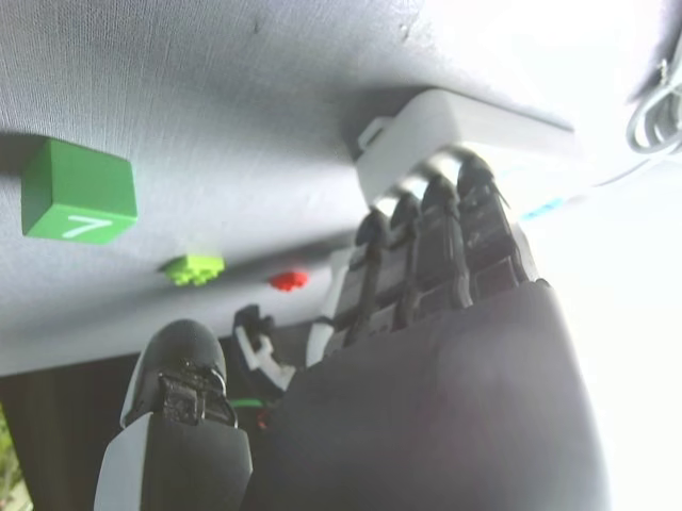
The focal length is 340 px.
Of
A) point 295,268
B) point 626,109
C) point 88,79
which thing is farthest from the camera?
point 295,268

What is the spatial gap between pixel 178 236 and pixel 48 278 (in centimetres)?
12.2

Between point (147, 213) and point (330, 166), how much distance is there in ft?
0.45

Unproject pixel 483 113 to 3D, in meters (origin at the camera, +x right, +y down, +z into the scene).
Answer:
(0.078, -0.097, 0.222)

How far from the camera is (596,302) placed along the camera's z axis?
69.3 centimetres

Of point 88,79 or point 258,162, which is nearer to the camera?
point 88,79

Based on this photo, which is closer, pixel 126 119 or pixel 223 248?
pixel 126 119

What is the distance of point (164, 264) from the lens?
34.1cm

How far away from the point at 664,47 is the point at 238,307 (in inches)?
23.75

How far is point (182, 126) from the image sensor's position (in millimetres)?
182

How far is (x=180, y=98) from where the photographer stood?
0.544 ft

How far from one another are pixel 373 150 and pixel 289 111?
0.216ft

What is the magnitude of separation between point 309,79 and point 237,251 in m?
0.23

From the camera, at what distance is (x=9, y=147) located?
0.16 meters

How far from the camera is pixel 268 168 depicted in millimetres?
242

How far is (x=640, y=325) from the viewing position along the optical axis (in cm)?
64.4

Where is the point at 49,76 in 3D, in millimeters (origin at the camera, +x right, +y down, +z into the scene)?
(-125, -76, 135)

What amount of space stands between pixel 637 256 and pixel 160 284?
30.81 inches

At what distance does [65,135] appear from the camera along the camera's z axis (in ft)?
0.54

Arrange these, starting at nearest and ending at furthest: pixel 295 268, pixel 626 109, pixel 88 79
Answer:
pixel 88 79
pixel 626 109
pixel 295 268

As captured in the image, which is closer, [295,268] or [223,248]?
[223,248]

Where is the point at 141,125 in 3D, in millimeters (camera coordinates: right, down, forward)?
(-111, -71, 173)

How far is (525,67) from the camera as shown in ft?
0.73
